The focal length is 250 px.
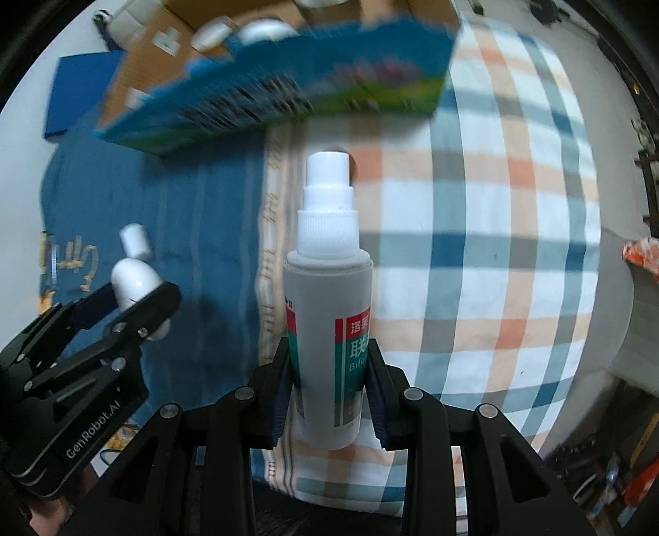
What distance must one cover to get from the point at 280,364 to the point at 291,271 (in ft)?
0.128

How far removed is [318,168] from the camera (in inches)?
3.43

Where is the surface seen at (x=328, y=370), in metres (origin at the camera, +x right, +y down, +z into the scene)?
(0.000, 0.035, 0.094)

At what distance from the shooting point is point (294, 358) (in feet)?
0.330

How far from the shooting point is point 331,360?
0.092 metres

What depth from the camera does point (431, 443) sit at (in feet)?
0.168

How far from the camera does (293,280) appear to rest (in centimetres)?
8.9

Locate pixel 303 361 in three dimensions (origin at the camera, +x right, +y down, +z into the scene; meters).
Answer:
(-0.010, 0.033, 0.097)

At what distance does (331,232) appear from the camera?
0.086m

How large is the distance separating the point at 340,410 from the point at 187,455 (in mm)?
67

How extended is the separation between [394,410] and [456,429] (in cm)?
2.1

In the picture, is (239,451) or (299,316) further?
(299,316)

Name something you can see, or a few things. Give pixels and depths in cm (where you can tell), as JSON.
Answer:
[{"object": "checked sheet", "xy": [494, 248]}, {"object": "white spray bottle", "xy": [330, 322], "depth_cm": 8.8}]

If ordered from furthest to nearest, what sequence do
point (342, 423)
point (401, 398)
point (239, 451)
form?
point (342, 423), point (401, 398), point (239, 451)

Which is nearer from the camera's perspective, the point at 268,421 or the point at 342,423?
the point at 268,421

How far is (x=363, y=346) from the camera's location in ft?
0.314

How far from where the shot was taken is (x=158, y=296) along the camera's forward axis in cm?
11.5
